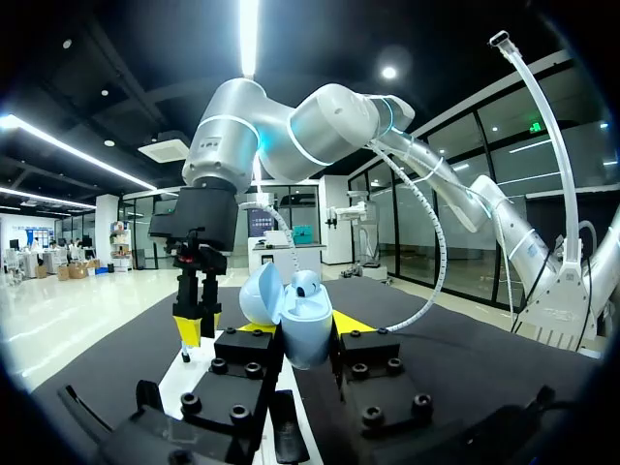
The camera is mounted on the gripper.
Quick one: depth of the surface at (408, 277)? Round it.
275 cm
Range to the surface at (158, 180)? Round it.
427 cm
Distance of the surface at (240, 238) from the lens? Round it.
448 cm
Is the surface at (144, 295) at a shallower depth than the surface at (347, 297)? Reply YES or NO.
NO
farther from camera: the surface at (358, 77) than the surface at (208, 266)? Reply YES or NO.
YES
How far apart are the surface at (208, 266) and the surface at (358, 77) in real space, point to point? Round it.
262 cm
